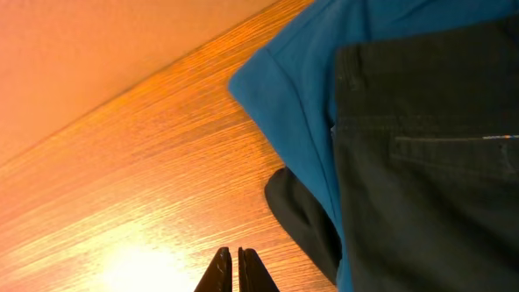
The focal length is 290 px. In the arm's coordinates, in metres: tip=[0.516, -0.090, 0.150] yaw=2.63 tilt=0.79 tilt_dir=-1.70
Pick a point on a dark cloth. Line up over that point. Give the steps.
Dark cloth: at (301, 215)
Going straight down, the gripper lands at: (306, 250)
Offset right in the picture ~ -0.002 m
Offset up in the picture ~ 0.028 m
Picture right, in the arm's axes = (cos(yaw), sin(yaw)) = (cos(2.63), sin(2.63)) = (-0.872, 0.490)
Picture up, in the arm's axes = (-sin(yaw), cos(yaw)) = (-0.490, -0.872)
Move = offset right * picture right + offset up * picture up = -0.002 * (-0.872, 0.490) + 0.028 * (-0.490, -0.872) = (-0.012, -0.025) m
New position = tip + move = (0.516, -0.090) + (-0.012, -0.025) = (0.504, -0.115) m
Distance to move = sqrt((-0.012)**2 + (-0.025)**2) = 0.028 m
Lined up before the move (within 0.02 m)? 0.028 >= 0.02, so no
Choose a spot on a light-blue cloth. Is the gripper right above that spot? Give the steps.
Light-blue cloth: at (281, 84)
Going straight down, the gripper lands at: (306, 250)
Offset right in the picture ~ -0.011 m
Offset up in the picture ~ 0.145 m
Picture right, in the arm's axes = (cos(yaw), sin(yaw)) = (cos(2.63), sin(2.63)) = (-0.872, 0.490)
Picture up, in the arm's axes = (-sin(yaw), cos(yaw)) = (-0.490, -0.872)
Move = offset right * picture right + offset up * picture up = -0.011 * (-0.872, 0.490) + 0.145 * (-0.490, -0.872) = (-0.061, -0.132) m
New position = tip + move = (0.516, -0.090) + (-0.061, -0.132) = (0.455, -0.222) m
Distance to move = sqrt((-0.061)**2 + (-0.132)**2) = 0.145 m
Lined up (within 0.02 m)? 0.145 >= 0.02, so no
